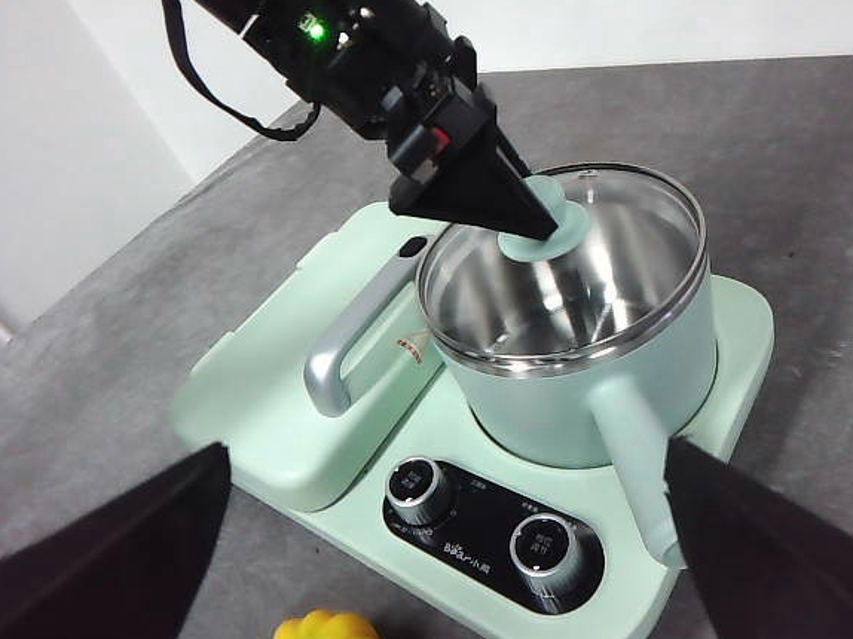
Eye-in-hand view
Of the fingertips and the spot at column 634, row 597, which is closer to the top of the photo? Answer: The fingertips are closer to the top edge than the spot at column 634, row 597.
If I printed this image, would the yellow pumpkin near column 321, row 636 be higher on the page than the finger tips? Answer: No.
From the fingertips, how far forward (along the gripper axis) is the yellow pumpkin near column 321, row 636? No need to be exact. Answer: About 16 cm along the axis.
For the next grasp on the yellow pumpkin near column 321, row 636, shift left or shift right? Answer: From what I can see, left.
